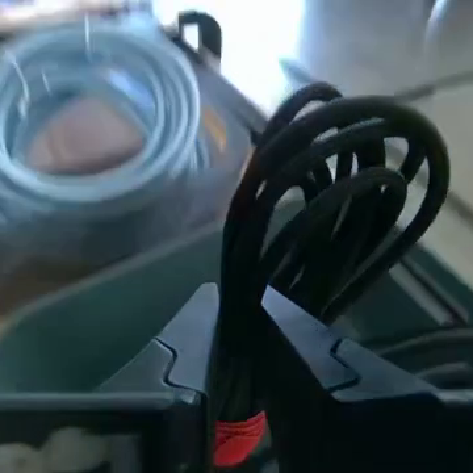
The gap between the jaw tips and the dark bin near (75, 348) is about thirteen centimetres.
